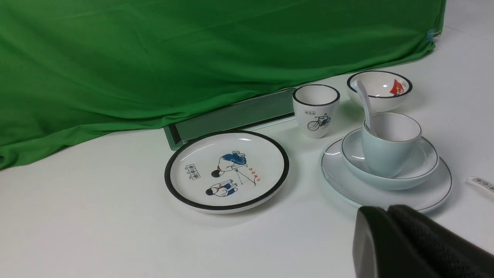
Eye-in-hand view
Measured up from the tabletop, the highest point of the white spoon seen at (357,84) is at 13.5 cm.
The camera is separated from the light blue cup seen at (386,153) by 45.5 cm.
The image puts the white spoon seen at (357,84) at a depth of 47.2 cm.
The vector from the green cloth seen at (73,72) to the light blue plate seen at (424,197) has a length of 58.3 cm.
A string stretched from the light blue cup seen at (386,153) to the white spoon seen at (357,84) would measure 9.9 cm.
